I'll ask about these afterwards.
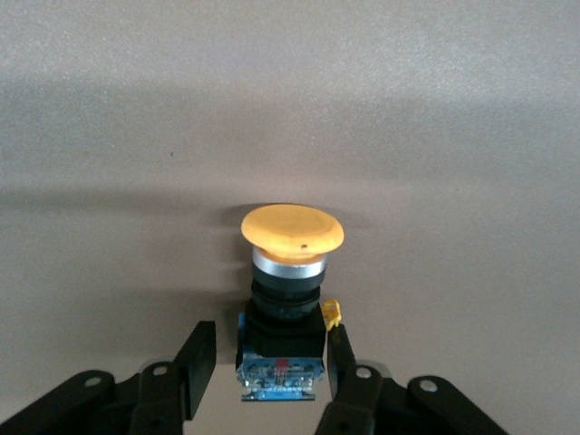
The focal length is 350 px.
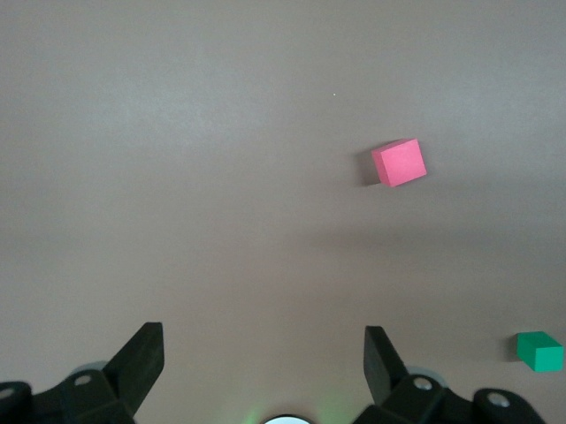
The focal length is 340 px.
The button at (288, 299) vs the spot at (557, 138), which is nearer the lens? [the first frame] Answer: The button at (288, 299).
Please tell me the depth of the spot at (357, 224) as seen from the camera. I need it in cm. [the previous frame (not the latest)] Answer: 15.6 centimeters.
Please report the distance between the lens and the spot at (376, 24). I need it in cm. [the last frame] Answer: 54.9 centimeters.
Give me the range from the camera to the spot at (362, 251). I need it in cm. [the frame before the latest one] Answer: 16.0 centimeters.
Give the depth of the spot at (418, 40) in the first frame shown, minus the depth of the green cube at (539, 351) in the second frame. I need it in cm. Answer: -48.1 centimeters.
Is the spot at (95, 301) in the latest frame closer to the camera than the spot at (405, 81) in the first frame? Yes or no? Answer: No.
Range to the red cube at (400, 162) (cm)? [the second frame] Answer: 53.5 centimeters.
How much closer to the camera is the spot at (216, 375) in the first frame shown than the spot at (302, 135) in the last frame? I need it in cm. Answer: 41.3 centimeters.
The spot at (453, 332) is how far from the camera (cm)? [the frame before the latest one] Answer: 18.0 centimeters.
